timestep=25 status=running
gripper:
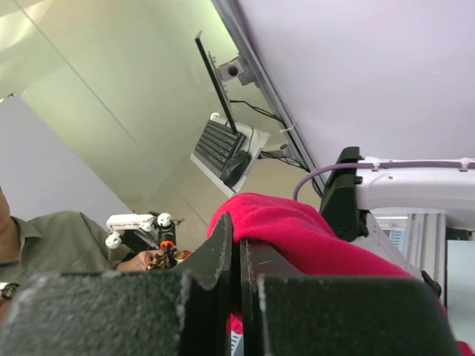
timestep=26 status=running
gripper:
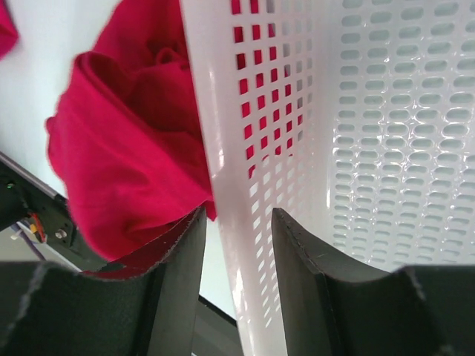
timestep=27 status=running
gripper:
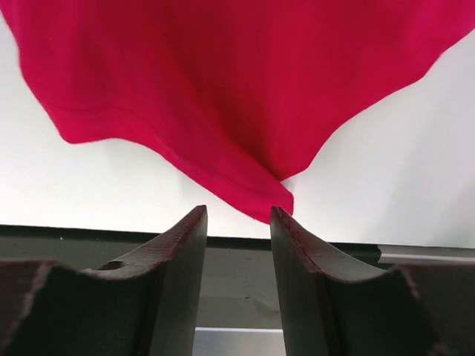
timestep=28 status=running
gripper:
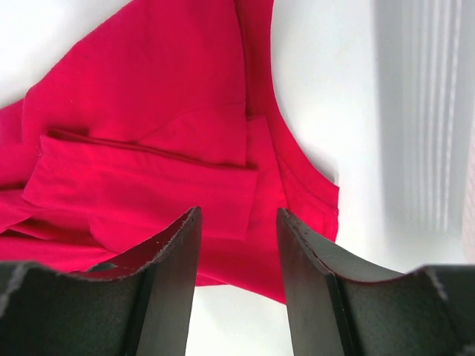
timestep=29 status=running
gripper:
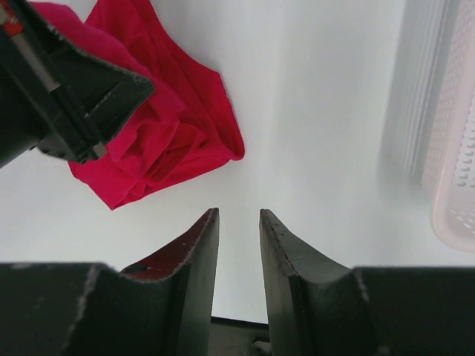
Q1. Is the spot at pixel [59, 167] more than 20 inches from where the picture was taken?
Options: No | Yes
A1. No

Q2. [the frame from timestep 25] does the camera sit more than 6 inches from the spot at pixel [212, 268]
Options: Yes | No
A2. No

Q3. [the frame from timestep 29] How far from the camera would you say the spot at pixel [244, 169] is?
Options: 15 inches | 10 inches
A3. 15 inches

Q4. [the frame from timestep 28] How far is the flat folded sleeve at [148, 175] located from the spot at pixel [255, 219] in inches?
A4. 4 inches

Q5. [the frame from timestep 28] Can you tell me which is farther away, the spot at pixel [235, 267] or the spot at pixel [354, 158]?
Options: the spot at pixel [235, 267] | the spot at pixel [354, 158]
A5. the spot at pixel [235, 267]

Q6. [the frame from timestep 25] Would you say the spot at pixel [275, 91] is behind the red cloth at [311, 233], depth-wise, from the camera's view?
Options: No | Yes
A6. Yes

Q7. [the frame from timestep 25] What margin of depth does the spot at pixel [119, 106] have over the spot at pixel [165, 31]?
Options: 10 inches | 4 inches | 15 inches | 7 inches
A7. 10 inches

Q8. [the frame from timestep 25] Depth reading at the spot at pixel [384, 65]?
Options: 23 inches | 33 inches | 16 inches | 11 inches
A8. 23 inches

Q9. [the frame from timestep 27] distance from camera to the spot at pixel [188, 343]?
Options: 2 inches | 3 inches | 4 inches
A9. 4 inches

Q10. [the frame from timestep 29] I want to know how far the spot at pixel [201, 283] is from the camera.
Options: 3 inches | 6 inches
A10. 3 inches

